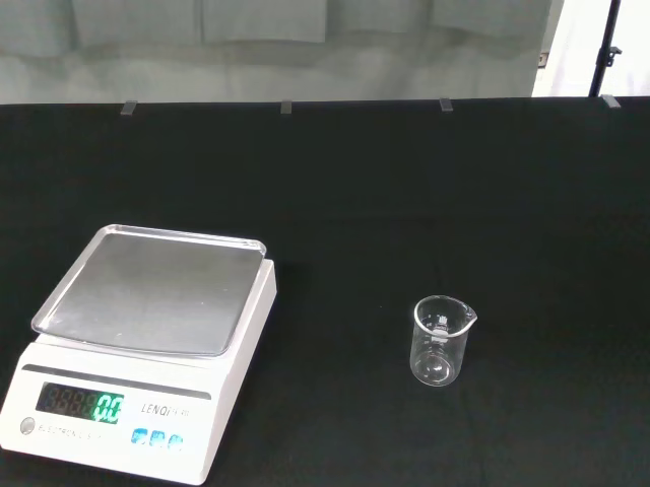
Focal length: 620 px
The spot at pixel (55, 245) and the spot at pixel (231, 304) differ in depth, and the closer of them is the spot at pixel (231, 304).
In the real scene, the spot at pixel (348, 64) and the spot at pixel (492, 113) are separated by 29.5 cm, point to point.
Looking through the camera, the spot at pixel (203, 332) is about 56.8 cm away.
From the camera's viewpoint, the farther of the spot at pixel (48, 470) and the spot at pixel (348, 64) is the spot at pixel (348, 64).
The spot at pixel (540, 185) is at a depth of 86.6 cm.
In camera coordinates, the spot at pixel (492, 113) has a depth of 102.0 cm.
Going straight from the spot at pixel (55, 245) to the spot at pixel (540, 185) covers 64.1 cm.
